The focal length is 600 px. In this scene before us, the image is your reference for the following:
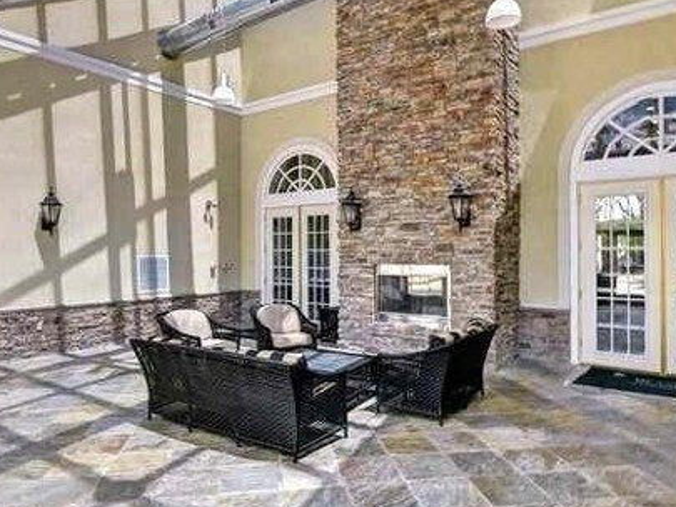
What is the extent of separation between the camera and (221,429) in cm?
481

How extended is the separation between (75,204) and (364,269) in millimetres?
4081

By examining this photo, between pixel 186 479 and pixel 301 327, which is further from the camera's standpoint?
pixel 301 327

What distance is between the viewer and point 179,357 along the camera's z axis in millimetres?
4810

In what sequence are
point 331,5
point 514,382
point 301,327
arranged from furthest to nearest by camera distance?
point 331,5
point 301,327
point 514,382

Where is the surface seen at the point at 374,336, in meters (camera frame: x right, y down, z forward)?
(0.49, 1.10, 8.18)

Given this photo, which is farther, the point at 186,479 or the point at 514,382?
the point at 514,382

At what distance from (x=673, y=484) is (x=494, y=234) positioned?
3.64 meters

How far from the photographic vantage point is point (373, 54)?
8.02 m

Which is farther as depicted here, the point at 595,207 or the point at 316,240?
the point at 316,240

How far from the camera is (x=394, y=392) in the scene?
5442mm

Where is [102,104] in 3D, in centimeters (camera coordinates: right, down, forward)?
(-339, -216, 860)

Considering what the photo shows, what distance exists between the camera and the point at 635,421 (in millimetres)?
5187

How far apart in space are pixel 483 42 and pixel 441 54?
21.7 inches

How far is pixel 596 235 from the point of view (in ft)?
23.6

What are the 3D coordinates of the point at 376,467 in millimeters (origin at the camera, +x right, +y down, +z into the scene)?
(261, 1459, 4212)

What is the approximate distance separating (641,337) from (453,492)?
4.18 m

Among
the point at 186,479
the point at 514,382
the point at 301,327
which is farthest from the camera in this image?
the point at 301,327

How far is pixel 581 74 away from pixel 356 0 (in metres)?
3.14

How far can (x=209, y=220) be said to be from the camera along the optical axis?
10.2 m

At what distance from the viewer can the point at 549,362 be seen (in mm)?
7381

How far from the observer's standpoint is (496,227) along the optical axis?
23.5 ft

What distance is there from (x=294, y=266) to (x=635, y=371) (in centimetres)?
533
